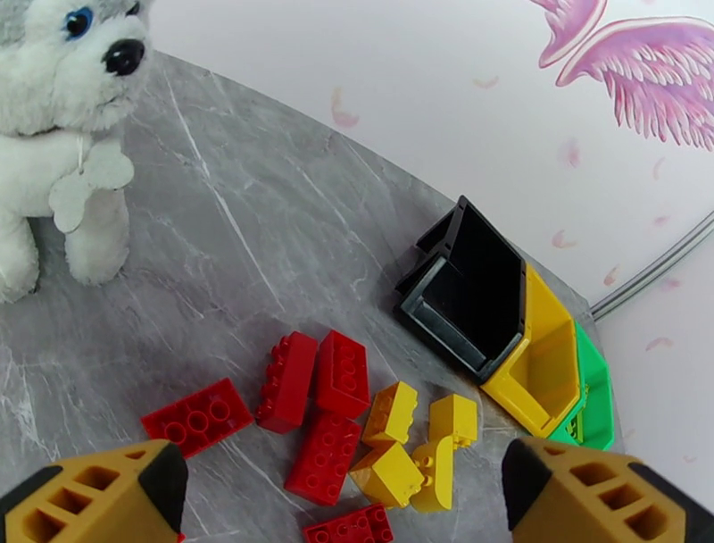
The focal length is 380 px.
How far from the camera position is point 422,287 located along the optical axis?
0.325m

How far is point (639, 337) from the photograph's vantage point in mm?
671

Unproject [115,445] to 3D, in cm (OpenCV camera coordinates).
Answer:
(-13.6, 9.7, 17.2)

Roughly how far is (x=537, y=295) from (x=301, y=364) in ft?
1.138

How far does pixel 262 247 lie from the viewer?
0.319m

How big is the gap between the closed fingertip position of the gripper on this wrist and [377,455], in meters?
0.171

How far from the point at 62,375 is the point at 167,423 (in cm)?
7.8

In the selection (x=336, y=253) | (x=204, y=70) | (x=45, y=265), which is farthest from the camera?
(x=204, y=70)

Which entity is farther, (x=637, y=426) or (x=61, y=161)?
(x=637, y=426)

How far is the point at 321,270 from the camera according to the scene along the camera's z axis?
345 mm

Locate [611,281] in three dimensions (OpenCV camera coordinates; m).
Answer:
(0.646, 0.004, 0.733)

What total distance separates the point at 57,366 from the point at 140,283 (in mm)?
88

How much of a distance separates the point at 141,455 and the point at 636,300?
997mm

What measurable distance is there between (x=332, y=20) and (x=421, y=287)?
13.36 inches

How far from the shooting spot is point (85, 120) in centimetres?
11.8

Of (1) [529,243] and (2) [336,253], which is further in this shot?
(1) [529,243]

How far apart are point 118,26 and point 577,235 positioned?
766 mm

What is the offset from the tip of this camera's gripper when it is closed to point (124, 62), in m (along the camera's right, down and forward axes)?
(-0.091, -0.135, 0.019)

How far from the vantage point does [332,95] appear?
461mm

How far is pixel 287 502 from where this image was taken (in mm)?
212

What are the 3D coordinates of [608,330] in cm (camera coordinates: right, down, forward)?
(66.0, 12.7, 75.7)

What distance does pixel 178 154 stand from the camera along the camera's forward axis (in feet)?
1.048

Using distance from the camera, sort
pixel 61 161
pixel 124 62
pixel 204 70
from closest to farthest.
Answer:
pixel 124 62 → pixel 61 161 → pixel 204 70

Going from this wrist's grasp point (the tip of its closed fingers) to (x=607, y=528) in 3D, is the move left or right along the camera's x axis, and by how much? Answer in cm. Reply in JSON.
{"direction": "right", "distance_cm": 4.6}

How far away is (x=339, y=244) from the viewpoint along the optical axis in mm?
377

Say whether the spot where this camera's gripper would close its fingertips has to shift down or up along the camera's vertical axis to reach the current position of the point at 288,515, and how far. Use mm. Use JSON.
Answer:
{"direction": "down", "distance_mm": 106}
